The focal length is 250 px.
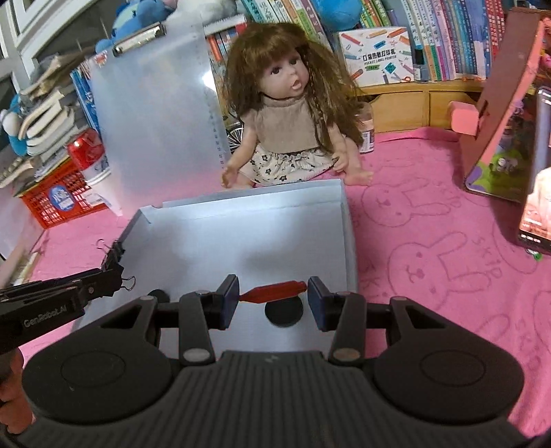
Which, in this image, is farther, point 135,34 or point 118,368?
point 135,34

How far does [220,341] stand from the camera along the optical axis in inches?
8.25

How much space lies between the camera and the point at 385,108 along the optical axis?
0.364 m

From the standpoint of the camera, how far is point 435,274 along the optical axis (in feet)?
0.664

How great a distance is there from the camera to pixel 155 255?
1.028 ft

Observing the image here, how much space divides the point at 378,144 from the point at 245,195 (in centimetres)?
23.7

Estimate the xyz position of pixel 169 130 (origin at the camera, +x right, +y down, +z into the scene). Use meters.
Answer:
(-0.165, -0.142, 0.371)

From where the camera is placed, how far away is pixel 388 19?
1.023ft

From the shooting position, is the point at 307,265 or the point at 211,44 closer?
the point at 307,265

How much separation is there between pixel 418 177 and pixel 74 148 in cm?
53.7

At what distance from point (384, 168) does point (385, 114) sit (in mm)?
110

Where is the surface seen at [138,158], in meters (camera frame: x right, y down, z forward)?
(-0.226, -0.103, 0.385)

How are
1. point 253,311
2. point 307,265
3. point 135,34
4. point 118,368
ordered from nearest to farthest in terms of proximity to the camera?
point 118,368
point 253,311
point 307,265
point 135,34

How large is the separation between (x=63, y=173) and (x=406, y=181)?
66.1cm

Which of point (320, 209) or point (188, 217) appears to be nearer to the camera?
point (320, 209)

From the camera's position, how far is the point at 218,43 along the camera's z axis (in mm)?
331

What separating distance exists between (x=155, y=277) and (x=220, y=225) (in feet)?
0.347

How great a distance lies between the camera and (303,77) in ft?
0.924

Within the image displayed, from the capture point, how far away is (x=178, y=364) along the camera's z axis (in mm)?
53

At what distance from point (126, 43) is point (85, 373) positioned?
0.465 metres

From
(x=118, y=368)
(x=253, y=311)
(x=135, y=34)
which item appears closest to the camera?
(x=118, y=368)

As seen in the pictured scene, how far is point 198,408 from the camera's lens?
3.8cm

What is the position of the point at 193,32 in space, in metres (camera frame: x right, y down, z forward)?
(-0.123, -0.294, 0.311)
